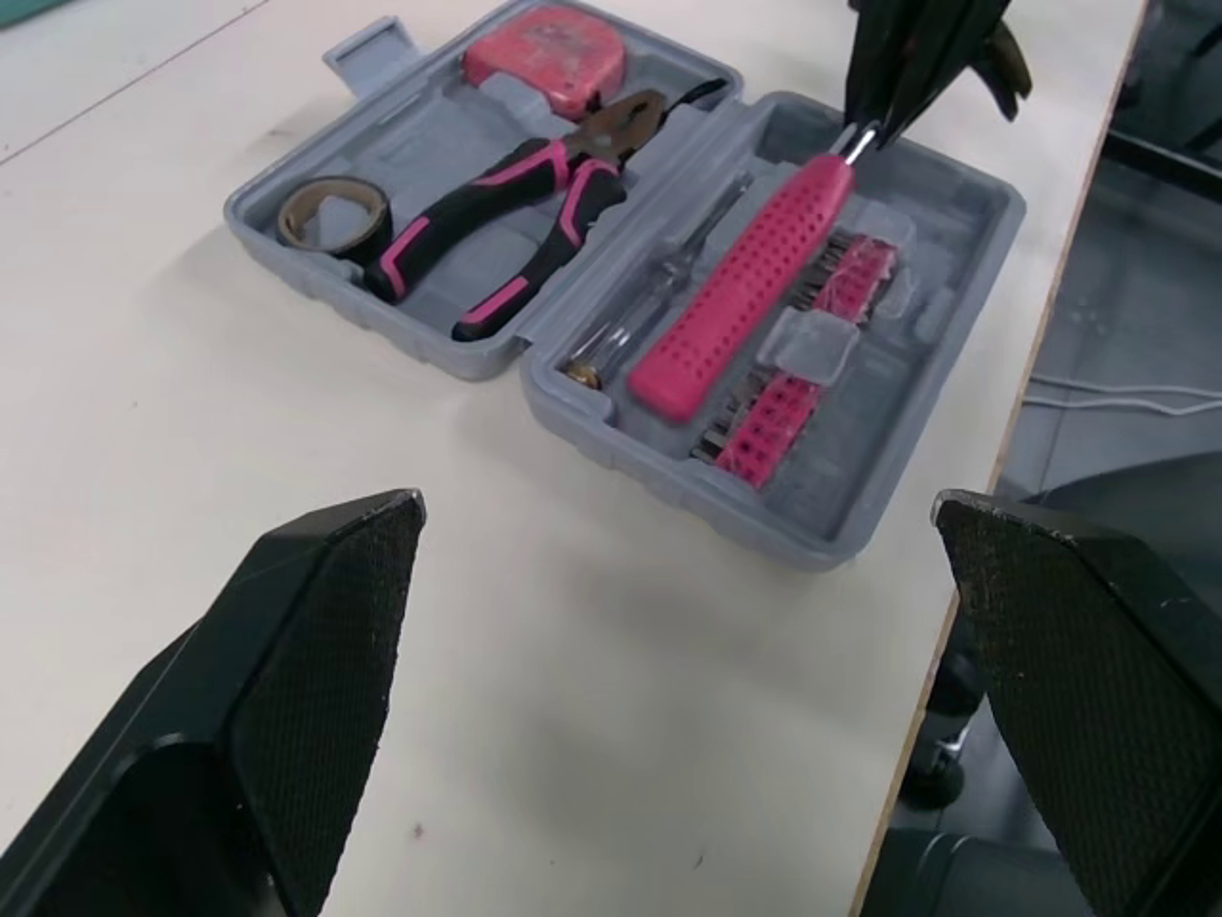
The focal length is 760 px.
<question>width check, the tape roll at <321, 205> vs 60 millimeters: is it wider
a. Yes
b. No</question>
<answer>b. No</answer>
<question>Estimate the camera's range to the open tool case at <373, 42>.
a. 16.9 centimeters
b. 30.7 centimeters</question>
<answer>b. 30.7 centimeters</answer>
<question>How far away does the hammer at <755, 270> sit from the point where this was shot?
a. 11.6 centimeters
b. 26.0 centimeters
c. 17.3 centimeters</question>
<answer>b. 26.0 centimeters</answer>
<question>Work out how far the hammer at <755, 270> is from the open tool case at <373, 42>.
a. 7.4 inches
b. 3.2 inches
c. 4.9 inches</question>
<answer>a. 7.4 inches</answer>
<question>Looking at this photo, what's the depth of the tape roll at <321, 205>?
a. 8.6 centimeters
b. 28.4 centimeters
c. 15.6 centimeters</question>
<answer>b. 28.4 centimeters</answer>
